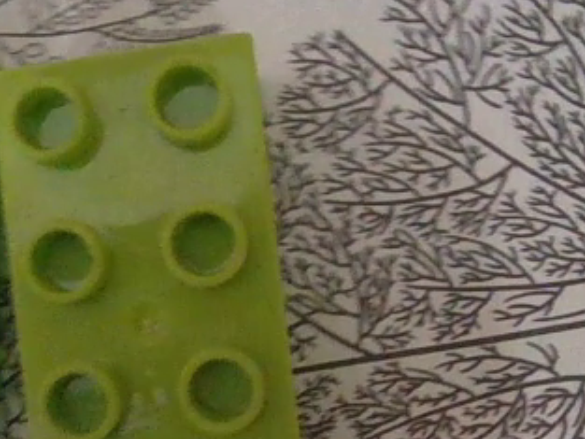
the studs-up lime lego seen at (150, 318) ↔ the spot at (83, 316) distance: 0.8 cm
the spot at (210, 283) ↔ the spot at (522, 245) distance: 4.5 cm
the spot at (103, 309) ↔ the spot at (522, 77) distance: 6.3 cm
